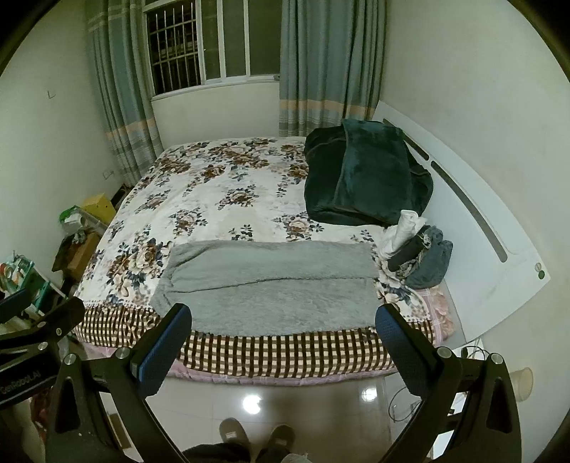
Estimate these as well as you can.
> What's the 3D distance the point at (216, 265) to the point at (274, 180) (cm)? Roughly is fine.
Around 65 centimeters.
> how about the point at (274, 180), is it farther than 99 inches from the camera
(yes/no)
No.
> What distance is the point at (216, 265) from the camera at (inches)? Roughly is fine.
Around 33 inches.
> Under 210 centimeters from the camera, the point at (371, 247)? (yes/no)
Yes.
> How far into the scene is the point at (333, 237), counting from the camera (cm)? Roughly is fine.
Around 96 centimeters.
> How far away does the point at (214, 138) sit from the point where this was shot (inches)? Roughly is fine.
Around 78 inches.
